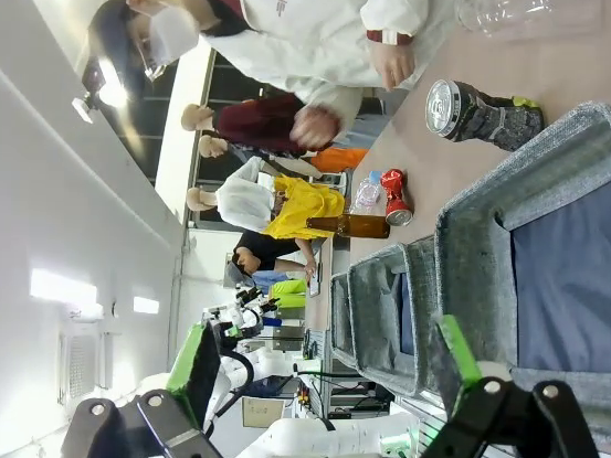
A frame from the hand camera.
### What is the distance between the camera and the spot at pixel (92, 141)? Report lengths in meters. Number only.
2.88

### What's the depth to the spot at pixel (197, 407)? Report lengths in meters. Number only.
0.11

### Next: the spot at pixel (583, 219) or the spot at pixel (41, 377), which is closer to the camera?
spot at pixel (583, 219)

